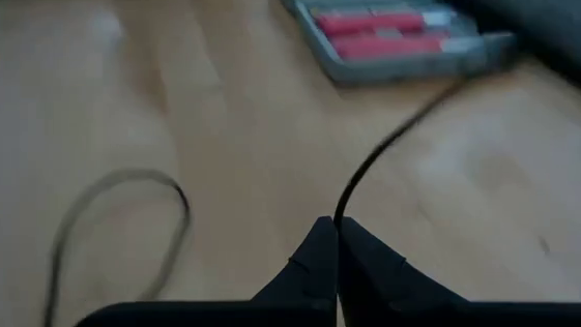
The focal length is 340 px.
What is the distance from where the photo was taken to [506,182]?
0.213m

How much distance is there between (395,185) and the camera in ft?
0.686

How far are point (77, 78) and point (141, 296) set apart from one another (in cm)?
20.0

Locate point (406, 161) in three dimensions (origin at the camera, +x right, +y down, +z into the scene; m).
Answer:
(0.078, -0.001, 0.224)

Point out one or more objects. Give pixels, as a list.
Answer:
- cord (338, 221)

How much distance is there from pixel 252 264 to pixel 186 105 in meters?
0.140

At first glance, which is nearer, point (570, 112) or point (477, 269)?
point (477, 269)

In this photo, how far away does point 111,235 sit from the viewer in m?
0.180

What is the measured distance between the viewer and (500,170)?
22.1cm

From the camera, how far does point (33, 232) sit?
0.591 feet

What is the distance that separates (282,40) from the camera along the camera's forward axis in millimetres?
327

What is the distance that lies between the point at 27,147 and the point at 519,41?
0.404 metres

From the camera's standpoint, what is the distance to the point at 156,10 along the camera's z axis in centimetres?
35.9

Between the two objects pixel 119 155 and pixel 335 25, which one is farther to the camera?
pixel 335 25

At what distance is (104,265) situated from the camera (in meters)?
0.168

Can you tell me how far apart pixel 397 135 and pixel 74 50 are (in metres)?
0.284

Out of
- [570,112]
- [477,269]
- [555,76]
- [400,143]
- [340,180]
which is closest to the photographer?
[477,269]

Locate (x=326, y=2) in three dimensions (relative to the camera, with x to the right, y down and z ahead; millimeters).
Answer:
(36, -159, 335)
